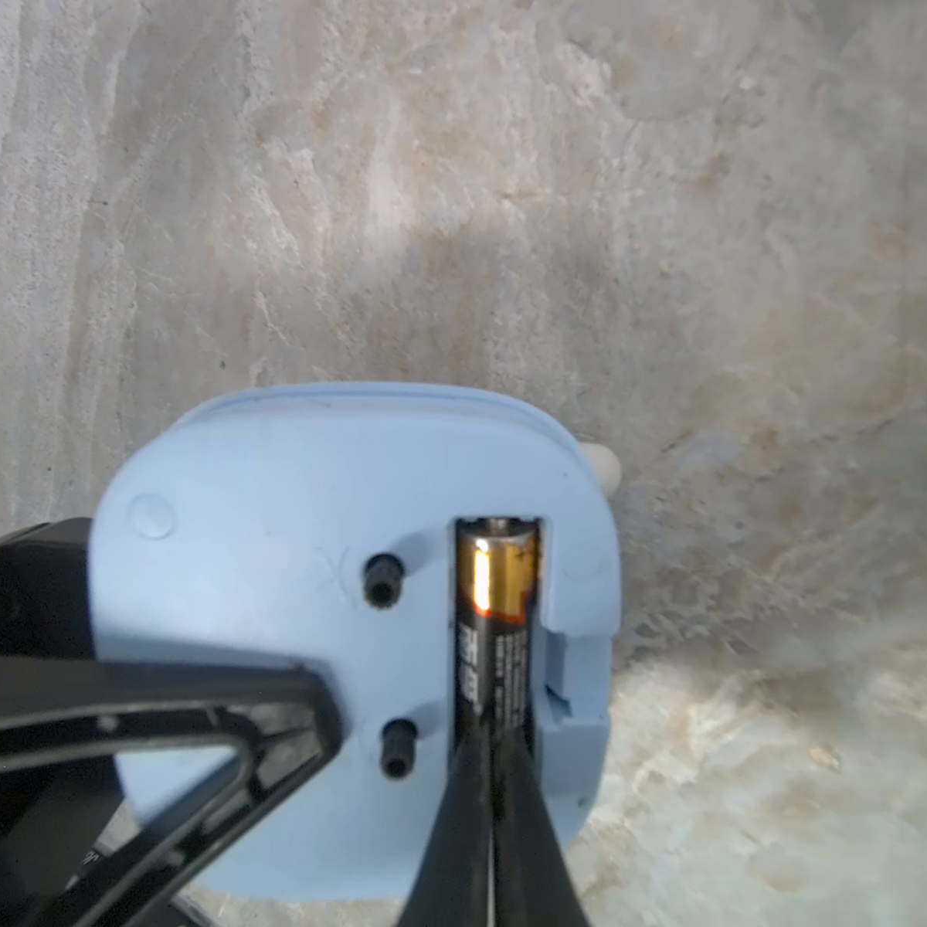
Could you estimate how far the alarm at <291, 609> is from the fingertips of the gripper (centimetres)?
=> 4.6
Give the horizontal offset in the image from the fingertips to the battery at <494, 633>. Answer in centimetres. Use signs: + is left.
=> 0.2
